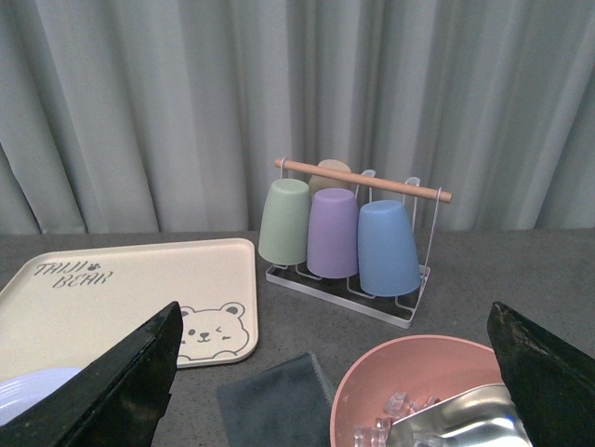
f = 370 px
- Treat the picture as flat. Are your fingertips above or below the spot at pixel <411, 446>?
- above
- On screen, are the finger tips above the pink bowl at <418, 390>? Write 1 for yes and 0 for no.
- 1
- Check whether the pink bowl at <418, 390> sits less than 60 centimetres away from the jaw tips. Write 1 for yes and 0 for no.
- 1
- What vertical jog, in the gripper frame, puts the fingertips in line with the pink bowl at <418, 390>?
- down 24.7 centimetres
